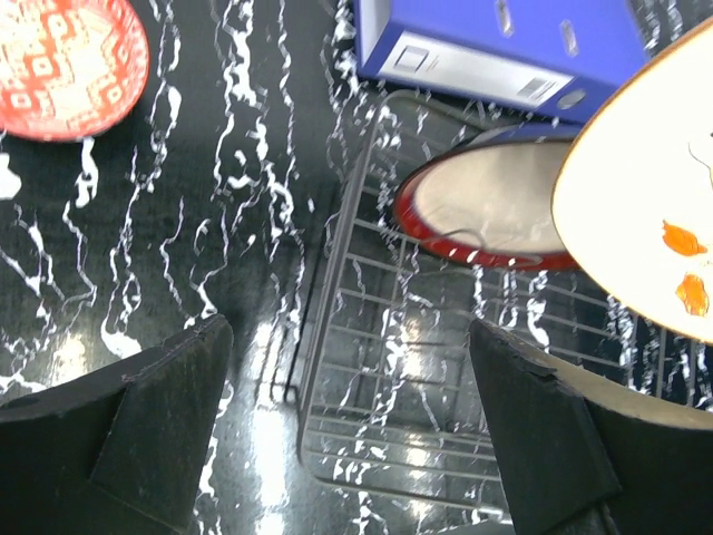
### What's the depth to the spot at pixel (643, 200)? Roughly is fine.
20 cm

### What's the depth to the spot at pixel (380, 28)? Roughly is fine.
35 cm

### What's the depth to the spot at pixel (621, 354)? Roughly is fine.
50 cm

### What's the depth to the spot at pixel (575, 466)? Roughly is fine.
8 cm

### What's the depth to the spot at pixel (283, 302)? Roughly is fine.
36 cm

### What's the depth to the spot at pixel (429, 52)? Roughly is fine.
37 cm

